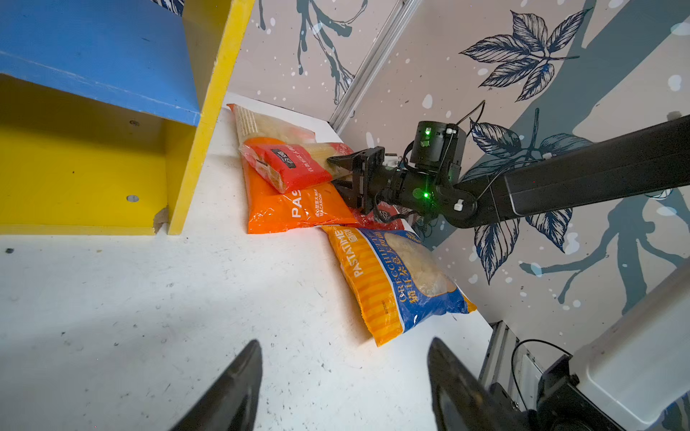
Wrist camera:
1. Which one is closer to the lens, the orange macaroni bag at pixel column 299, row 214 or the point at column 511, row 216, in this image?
point at column 511, row 216
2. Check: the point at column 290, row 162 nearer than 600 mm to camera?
Yep.
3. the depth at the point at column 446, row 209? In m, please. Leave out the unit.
0.319
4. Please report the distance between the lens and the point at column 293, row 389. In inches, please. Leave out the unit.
9.2
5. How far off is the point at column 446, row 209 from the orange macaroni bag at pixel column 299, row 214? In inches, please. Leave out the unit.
8.2
